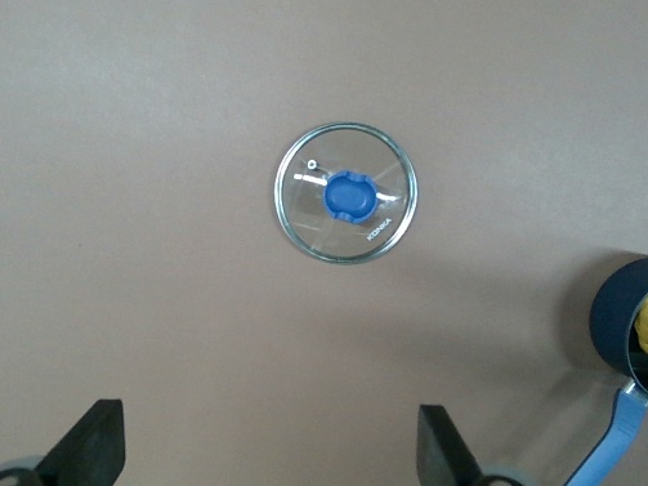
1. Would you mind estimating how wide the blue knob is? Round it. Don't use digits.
Six centimetres
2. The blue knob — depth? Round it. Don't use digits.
Fifty-six centimetres
